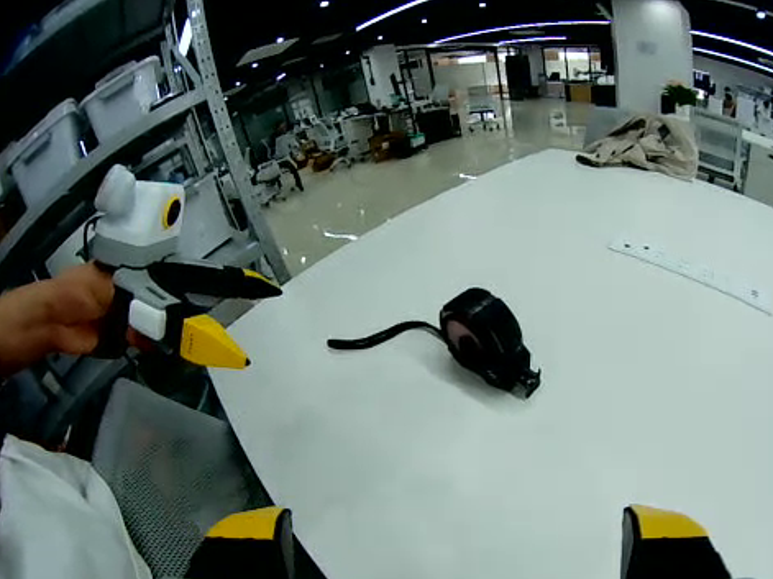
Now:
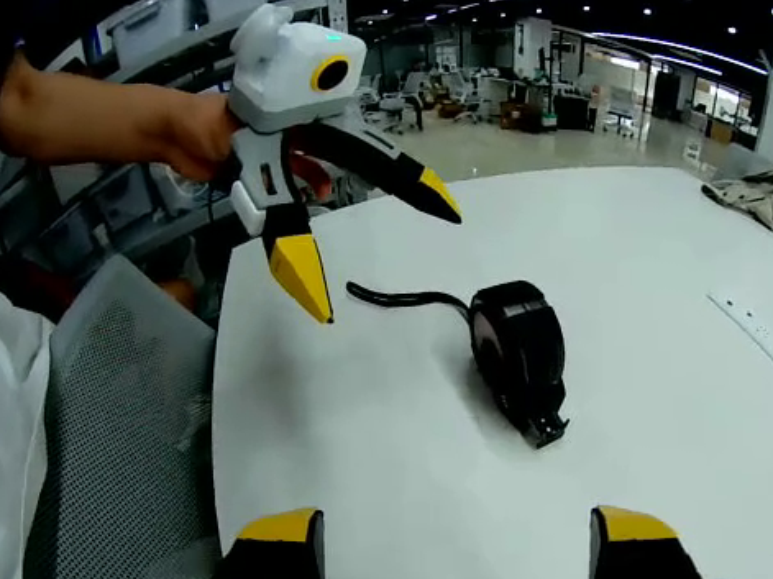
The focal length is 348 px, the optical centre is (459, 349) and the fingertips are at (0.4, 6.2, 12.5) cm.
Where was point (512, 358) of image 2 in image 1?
[487, 340]
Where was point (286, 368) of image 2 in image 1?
[307, 420]
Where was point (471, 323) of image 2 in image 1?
[444, 332]
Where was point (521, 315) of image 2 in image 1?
[481, 310]
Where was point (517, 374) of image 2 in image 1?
[494, 350]
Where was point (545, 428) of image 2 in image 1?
[526, 381]
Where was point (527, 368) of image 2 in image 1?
[499, 342]
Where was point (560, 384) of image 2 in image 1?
[523, 348]
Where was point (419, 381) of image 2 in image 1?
[418, 388]
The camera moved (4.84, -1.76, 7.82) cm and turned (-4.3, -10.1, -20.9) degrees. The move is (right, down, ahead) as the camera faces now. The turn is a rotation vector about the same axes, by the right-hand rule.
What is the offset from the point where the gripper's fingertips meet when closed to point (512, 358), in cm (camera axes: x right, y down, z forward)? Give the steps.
Same point in image 1: (487, 340)
Lens distortion: small
Corrected for the turn = (487, 340) rotated by (4.3, 10.1, 20.9) degrees = (555, 336)
Parallax in x = 555 - 512 = 43 px
Pixels from centre = 555 - 459 = 96 px
Depth = (focal length * move right - pixels from centre * move ahead) / parallax = (348 * 4.84 - 96 * 7.82) / 43 = (1684.32 - 750.72) / 43 = 933.6 / 43 = 21.7 cm
Right of the camera = (x - centre x) * depth / focal length = (512 - 459) * 21.7 / 348 = 3.3 cm
Down from the camera = (y - centre y) * depth / focal length = (358 - 349) * 21.7 / 348 = 0.6 cm
Offset = (right, down, depth) - fingertips = (3.3, 0.6, 21.7) - (0.4, 6.2, 12.5) = (2.9, -5.6, 9.2) cm
Between the fingers? no
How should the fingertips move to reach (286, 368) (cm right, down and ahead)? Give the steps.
Same point in image 1: (307, 420)
Lens distortion: large, but it mostly cancels out here
Corrected for the turn = (307, 420) rotated by (4.3, 10.1, 20.9) degrees = (366, 346)
Parallax in x = 366 - 286 = 80 px
Pixels from centre = 366 - 459 = -93 px
Depth = (focal length * move right - pixels from centre * move ahead) / parallax = (348 * 4.84 - (-93) * 7.82) / 80 = (1684.32 - (-727.26)) / 80 = 2411.58 / 80 = 30.1 cm
Right of the camera ≈ -16.4 cm
Down from the camera ≈ 1.7 cm
Offset = (right, down, depth) - fingertips = (-16.4, 1.7, 30.1) - (0.4, 6.2, 12.5) = (-16.8, -4.5, 17.6) cm
Between the fingers? no
